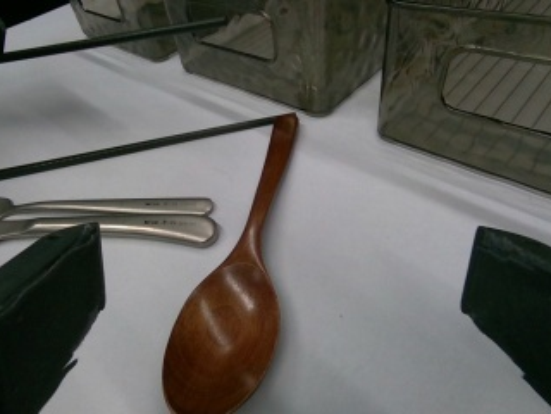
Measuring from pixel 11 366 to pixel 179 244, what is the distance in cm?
13.3

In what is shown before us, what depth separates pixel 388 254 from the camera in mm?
169

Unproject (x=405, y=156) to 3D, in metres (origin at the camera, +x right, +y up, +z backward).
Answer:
(0.071, 0.028, -0.211)

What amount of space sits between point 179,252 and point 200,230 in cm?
1.5

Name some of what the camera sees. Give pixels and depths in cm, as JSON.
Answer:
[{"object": "fork", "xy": [42, 206], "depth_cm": 21.3}]

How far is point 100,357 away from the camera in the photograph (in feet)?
0.489

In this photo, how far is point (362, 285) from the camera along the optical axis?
161 mm

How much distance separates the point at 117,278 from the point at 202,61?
18.8 centimetres

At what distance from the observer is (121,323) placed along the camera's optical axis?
0.521 ft

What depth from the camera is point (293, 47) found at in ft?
0.732

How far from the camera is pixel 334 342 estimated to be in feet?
0.476

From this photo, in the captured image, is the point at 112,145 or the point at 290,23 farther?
the point at 112,145

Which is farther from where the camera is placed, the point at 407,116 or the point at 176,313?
the point at 407,116

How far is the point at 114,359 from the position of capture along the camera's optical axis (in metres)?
0.148

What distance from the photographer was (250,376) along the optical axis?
0.134 metres

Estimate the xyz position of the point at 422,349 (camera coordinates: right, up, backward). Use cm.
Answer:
(5.3, -5.2, -14.0)

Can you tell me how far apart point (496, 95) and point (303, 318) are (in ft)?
0.601
